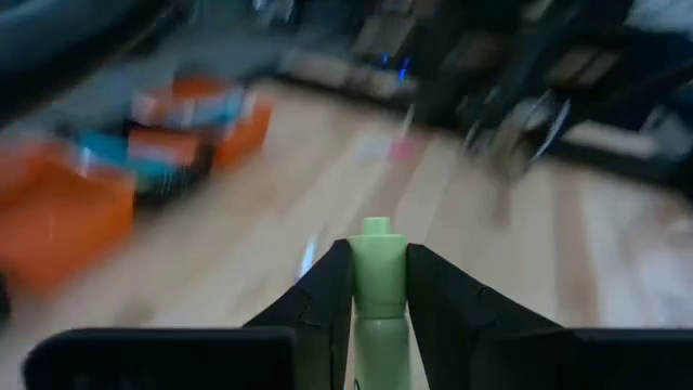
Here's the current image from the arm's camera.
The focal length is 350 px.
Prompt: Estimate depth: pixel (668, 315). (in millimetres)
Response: 332 millimeters

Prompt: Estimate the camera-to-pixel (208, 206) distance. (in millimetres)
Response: 391 millimeters

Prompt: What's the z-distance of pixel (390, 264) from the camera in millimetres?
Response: 105 millimeters

